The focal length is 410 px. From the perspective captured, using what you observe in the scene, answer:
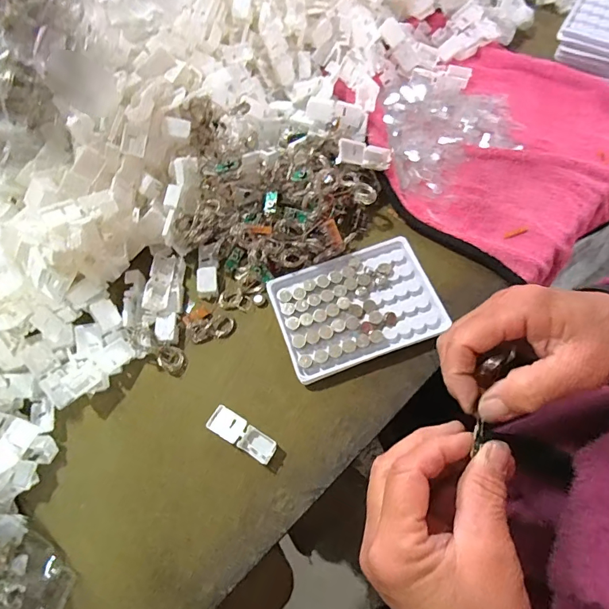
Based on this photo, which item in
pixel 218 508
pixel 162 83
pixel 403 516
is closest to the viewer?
pixel 403 516

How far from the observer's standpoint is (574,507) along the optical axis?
232 millimetres

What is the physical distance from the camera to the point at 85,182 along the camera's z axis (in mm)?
339

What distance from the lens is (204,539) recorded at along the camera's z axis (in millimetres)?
289

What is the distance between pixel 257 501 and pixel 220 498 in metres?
0.027

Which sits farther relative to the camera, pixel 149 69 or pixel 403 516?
pixel 149 69

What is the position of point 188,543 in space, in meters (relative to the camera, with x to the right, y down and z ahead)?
(-0.082, 0.168, 0.289)

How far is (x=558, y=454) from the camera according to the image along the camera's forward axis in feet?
1.045

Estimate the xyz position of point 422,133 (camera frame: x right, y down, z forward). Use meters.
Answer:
(0.121, -0.175, 0.418)

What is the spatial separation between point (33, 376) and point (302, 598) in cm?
74.0

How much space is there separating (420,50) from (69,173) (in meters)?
0.382

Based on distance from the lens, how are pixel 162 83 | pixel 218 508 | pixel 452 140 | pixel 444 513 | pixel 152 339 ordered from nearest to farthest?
pixel 444 513, pixel 218 508, pixel 152 339, pixel 162 83, pixel 452 140

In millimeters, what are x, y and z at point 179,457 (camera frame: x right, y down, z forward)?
(-96, 117, 314)

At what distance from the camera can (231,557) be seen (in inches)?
11.11

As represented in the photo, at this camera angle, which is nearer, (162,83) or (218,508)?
(218,508)

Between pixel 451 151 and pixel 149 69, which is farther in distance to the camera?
pixel 451 151

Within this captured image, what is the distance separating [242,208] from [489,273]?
8.98 inches

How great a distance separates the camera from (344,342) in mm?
324

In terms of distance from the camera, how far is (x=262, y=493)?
29.9 cm

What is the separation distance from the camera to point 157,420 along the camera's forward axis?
32.5 cm

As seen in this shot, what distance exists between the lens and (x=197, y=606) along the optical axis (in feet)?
0.890

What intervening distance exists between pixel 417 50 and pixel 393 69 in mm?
34

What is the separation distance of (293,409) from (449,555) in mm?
146
